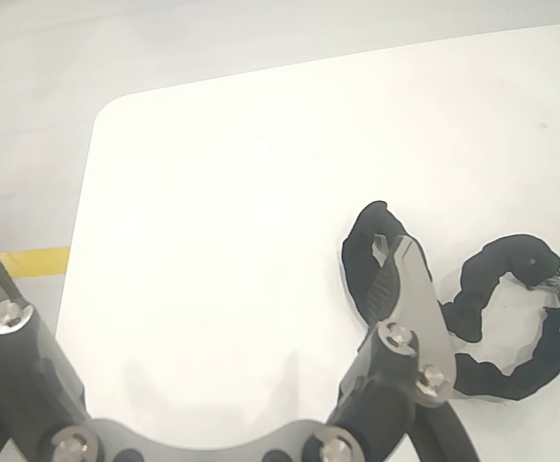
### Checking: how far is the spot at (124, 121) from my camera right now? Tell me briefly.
The z-distance from the camera to the spot at (124, 121) is 444mm.

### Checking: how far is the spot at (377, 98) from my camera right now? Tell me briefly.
The z-distance from the camera to the spot at (377, 98) is 453mm.

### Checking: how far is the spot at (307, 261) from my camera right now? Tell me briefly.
The z-distance from the camera to the spot at (307, 261) is 337mm.

